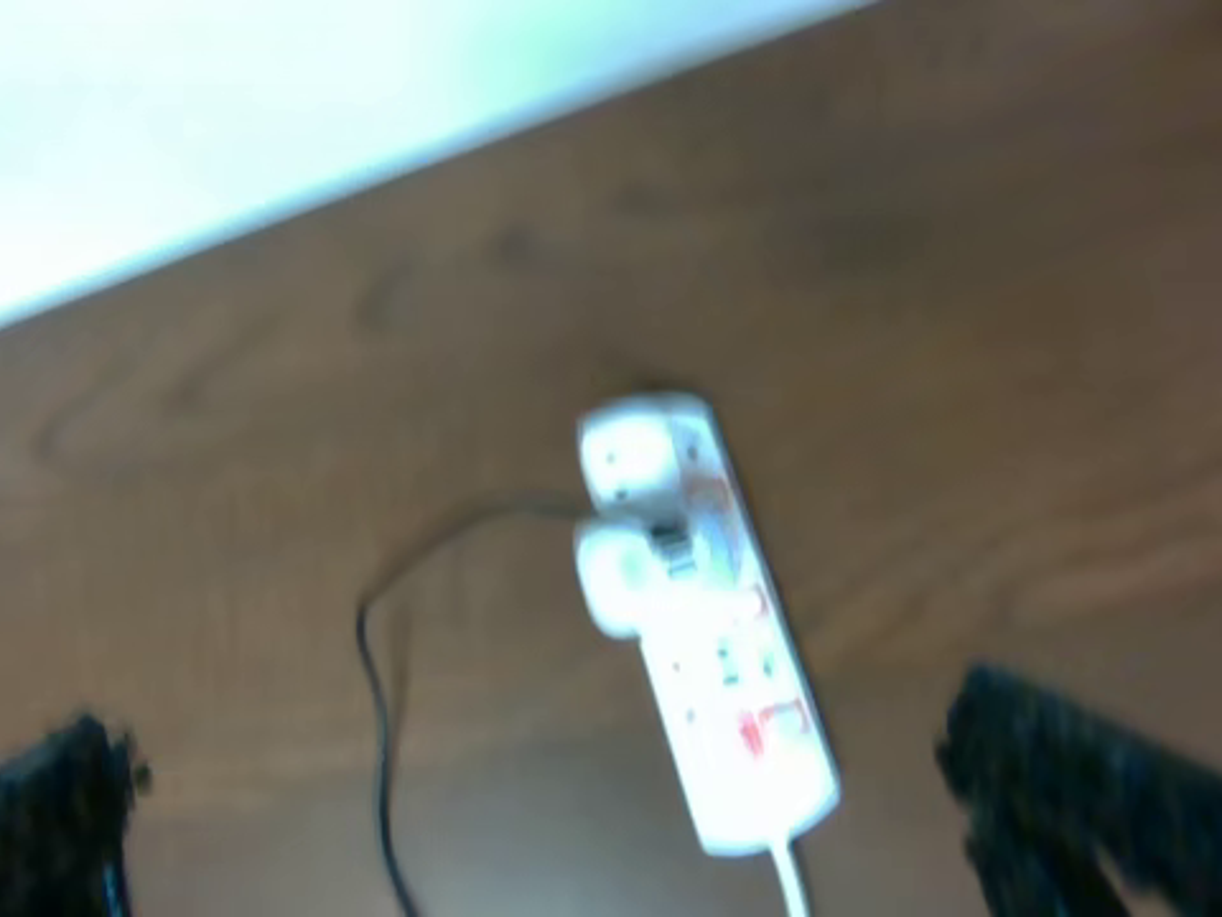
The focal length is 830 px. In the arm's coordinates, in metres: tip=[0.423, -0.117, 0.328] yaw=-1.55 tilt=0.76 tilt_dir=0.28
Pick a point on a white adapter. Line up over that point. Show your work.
White adapter: at (670, 559)
Where the gripper would land: (665, 725)
Offset right in the image ≈ 0.009 m
Offset up in the image ≈ 0.070 m
Image right, in the arm's axes = (cos(yaw), sin(yaw)) = (cos(-1.55), sin(-1.55)) = (0.021, -1.000)
Image up, in the arm's axes = (-sin(yaw), cos(yaw)) = (1.000, 0.021)
Move = offset right × image right + offset up × image up = 0.009 × (0.021, -1.000) + 0.070 × (1.000, 0.021) = (0.070, -0.008) m
Target = tip + move = (0.423, -0.117) + (0.070, -0.008) = (0.493, -0.125) m
Length of the move = √(0.070² + (-0.008)²) = 0.070 m
Lined up already (within 0.02 m)? 0.070 ≥ 0.02, so no
